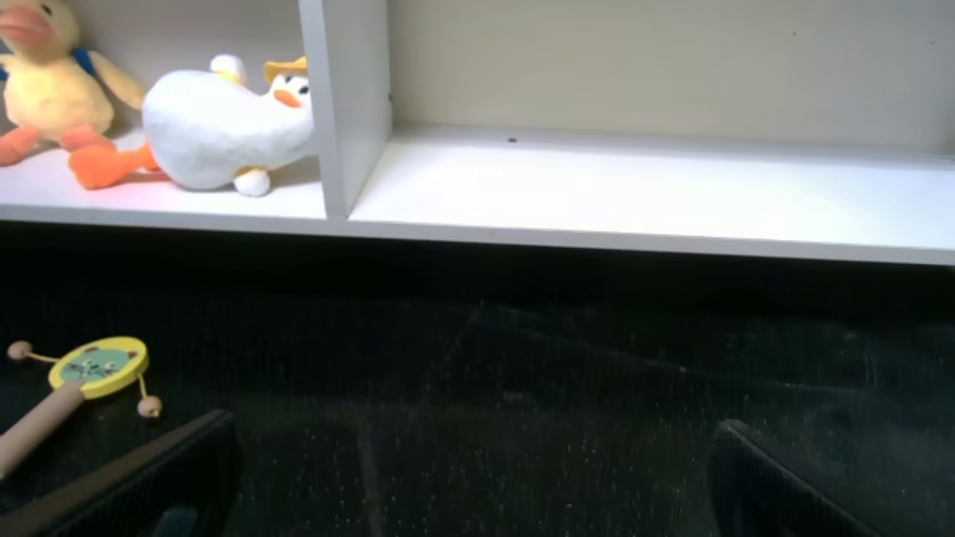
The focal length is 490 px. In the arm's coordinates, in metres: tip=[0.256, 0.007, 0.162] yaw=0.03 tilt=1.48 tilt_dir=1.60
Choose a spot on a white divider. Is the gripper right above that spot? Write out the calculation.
White divider: pixel (343, 103)
Where the gripper would land: below the picture
Offset right in the picture ≈ -0.083 m
Offset up in the picture ≈ 0.233 m
Picture right, in the arm's axes = (cos(yaw), sin(yaw)) = (cos(0.03), sin(0.03)) = (1.000, 0.030)
Picture up, in the arm's axes = (-sin(yaw), cos(yaw)) = (-0.030, 1.000)
Move = offset right × picture right + offset up × picture up = -0.083 × (1.000, 0.030) + 0.233 × (-0.030, 1.000) = (-0.090, 0.231) m
Target = tip + move = (0.256, 0.007) + (-0.090, 0.231) = (0.166, 0.238) m
Distance to move = √((-0.090)² + 0.231²) = 0.248 m
Lined up (within 0.02 m)? 0.248 ≥ 0.02, so no
